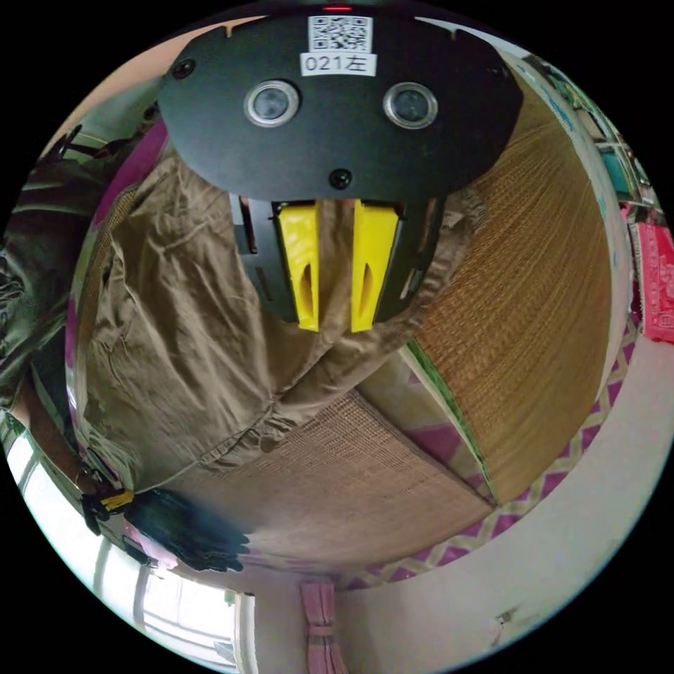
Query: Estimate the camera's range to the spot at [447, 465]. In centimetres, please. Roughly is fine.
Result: 43 cm
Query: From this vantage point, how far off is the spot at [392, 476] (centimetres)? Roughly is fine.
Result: 41 cm
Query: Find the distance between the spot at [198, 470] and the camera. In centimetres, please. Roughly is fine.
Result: 36 cm
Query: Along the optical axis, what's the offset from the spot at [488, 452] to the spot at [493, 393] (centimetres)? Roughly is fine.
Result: -7 cm
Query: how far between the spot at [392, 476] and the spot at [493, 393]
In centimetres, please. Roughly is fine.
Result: 32 cm
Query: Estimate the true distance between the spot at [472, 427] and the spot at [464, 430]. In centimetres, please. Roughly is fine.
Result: 3 cm
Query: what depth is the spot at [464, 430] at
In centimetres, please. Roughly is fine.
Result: 38 cm
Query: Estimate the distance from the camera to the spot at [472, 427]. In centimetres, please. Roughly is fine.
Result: 38 cm
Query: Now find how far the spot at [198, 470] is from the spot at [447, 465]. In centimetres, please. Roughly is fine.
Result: 67 cm
